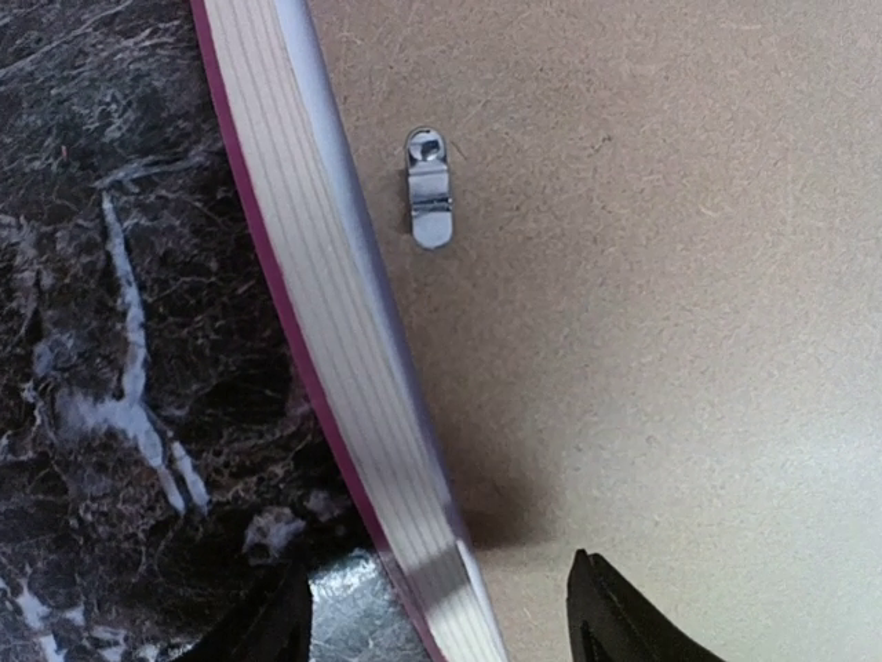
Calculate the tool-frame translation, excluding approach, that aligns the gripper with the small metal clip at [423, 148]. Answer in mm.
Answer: 4 mm left; 84 mm up.
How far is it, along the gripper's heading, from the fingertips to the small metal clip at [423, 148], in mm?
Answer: Approx. 52 mm.
